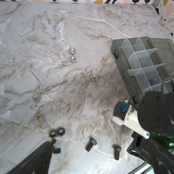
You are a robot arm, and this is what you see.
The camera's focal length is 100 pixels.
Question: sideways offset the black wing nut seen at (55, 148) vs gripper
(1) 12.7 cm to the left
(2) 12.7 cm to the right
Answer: (1)

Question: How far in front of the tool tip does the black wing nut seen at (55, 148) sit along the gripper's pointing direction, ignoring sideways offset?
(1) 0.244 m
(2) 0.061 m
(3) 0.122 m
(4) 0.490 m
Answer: (3)

